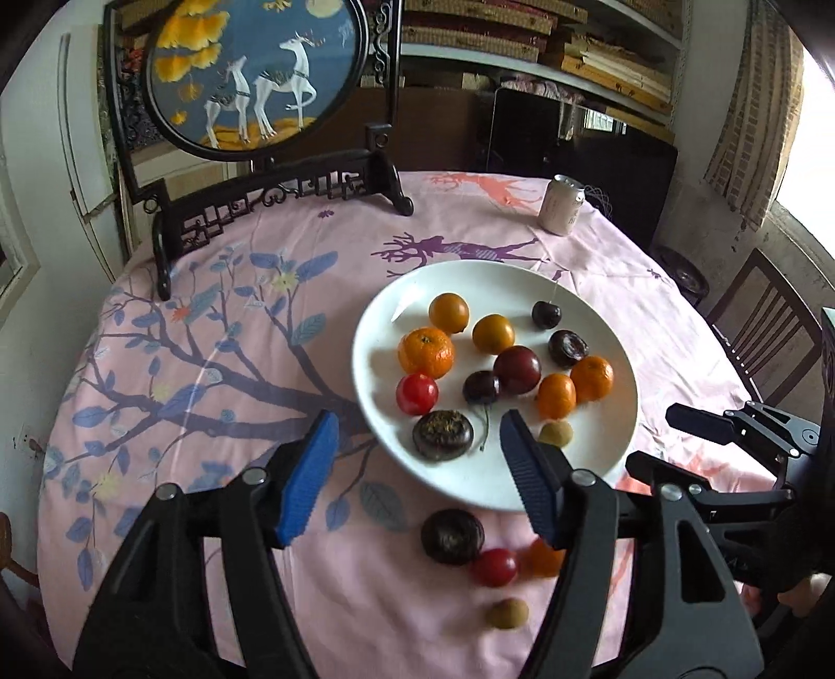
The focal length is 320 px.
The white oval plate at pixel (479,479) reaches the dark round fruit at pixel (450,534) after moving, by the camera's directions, 2.3 centimeters left, 2.3 centimeters down and 3.4 centimeters back.
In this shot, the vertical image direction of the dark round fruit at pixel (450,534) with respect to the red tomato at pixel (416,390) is down.
